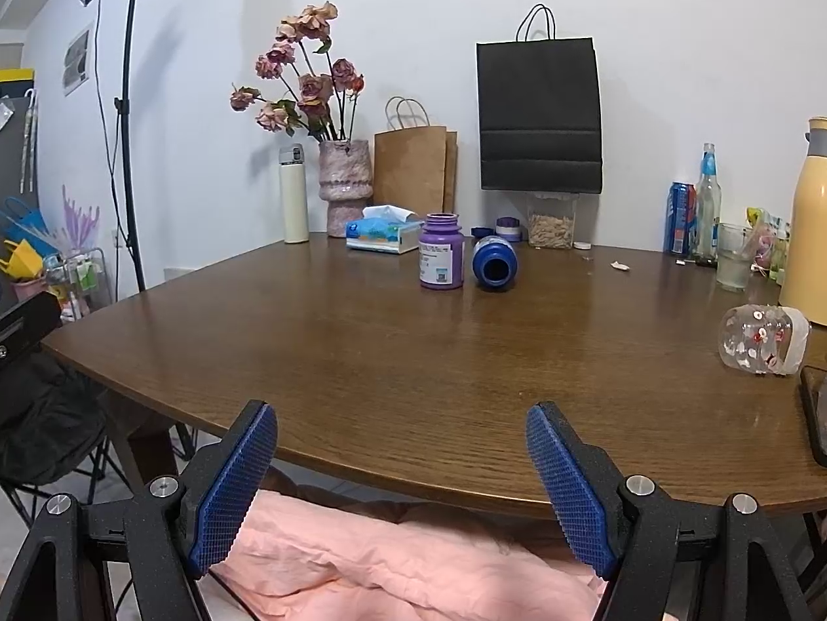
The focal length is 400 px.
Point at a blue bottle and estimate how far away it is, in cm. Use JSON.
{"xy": [494, 263], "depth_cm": 53.9}
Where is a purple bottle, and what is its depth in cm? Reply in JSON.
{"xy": [441, 252], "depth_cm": 53.5}
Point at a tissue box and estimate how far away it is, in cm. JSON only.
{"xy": [381, 233], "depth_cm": 77.4}
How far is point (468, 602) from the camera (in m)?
0.181
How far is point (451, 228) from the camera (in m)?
0.530
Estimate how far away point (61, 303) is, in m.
1.466
